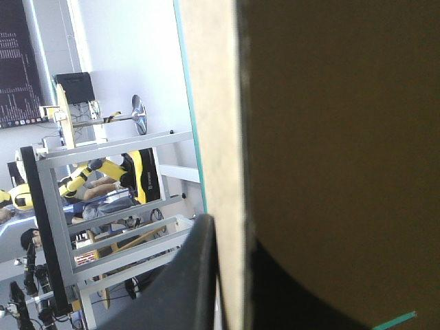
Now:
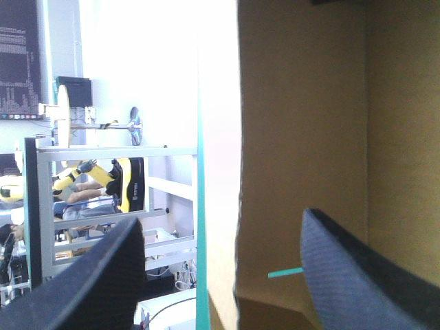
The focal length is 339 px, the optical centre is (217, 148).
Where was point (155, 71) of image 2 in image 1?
[151, 55]
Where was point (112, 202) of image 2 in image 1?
[128, 194]
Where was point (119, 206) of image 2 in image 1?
[136, 197]
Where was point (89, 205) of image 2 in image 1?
[106, 200]
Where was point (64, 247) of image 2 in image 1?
[88, 247]
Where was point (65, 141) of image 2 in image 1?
[71, 142]
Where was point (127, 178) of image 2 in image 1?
[139, 169]
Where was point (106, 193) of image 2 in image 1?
[121, 186]
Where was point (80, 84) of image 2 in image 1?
[79, 79]
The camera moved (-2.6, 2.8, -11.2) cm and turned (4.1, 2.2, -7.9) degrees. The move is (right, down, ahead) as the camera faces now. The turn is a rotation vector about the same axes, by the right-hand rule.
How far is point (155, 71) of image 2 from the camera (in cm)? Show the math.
Match in image 1: (151, 55)
Lens distortion: small
With the camera's turn undone = (151, 55) rotated by (-4.1, -2.2, 7.9) degrees = (150, 71)
Parallax in x = 150 - 155 = -5 px, too small to triangulate
Depth ~ 318.0 cm
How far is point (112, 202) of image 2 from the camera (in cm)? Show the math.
Match in image 1: (128, 194)
Lens distortion: small
With the camera's turn undone = (128, 194) rotated by (-4.1, -2.2, 7.9) degrees = (106, 206)
Parallax in x = 106 - 112 = -6 px, too small to triangulate
Depth ~ 369.3 cm
